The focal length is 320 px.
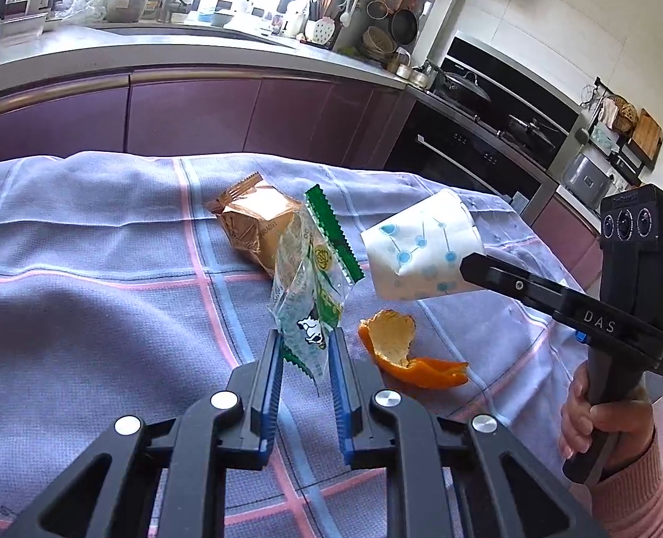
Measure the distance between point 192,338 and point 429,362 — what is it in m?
0.157

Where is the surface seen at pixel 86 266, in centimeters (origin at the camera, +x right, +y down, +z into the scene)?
(-15.5, 0.0, 15.9)

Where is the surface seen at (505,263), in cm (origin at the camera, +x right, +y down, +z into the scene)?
(11.0, -0.3, 18.0)

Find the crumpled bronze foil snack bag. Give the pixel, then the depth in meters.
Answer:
(256, 228), 0.220 meters

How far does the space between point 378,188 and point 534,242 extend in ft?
1.316

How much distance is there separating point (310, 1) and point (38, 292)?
1.714 meters

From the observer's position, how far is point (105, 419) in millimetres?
111

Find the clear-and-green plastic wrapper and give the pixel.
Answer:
(308,296)

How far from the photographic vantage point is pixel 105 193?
0.197m

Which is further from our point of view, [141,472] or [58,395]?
[58,395]

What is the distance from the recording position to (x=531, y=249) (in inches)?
20.49

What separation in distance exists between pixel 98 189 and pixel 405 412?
0.254m

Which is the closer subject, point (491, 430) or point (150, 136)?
point (491, 430)

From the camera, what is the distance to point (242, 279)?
0.698 ft

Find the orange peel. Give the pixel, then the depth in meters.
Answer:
[396, 350], 0.215 meters

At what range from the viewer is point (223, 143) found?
2.233 feet

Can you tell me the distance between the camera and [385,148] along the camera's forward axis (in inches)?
62.22

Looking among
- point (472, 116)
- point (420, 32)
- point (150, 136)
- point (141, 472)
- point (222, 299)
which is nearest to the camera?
point (141, 472)

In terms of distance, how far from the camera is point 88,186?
0.191m

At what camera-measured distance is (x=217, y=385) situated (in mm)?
145
